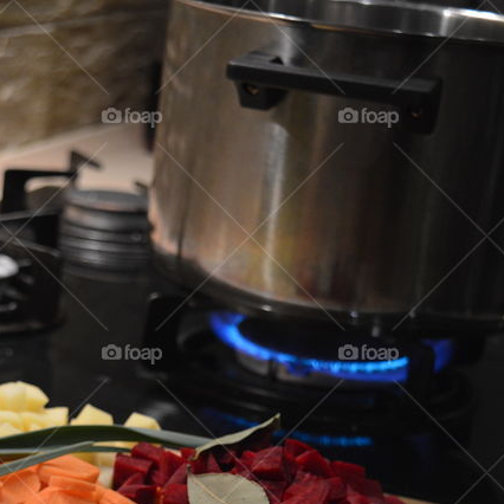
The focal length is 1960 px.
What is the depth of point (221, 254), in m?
0.938
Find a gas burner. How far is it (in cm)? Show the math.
Location: (317, 351)
Edge pixels: (215, 335), (440, 368)
Size in pixels = √((440 - 215)² + (368 - 335)²) = 227 px
Real size ≈ 11.6 cm
Depth = focal length · real size / size in pixels = 1960 · 11.6 / 227 = 100.2 cm
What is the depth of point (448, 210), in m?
0.906
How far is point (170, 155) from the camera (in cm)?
96.8
